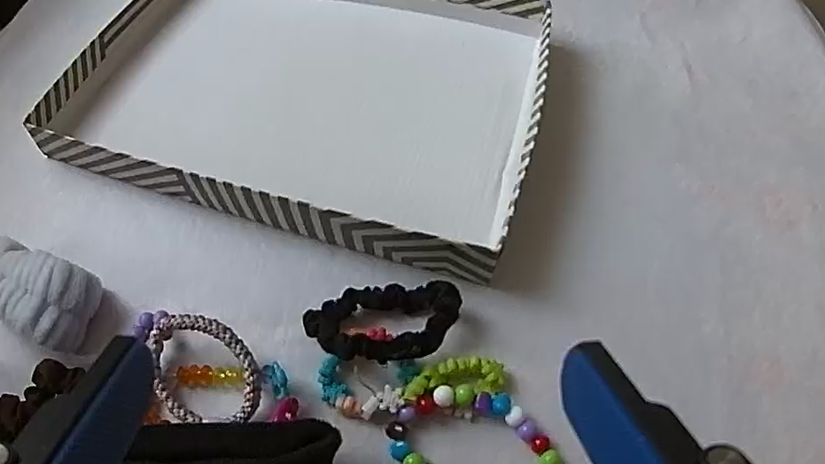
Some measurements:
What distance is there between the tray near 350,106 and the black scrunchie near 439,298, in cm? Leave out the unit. 16.1
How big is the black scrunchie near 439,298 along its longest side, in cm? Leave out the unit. 7.3
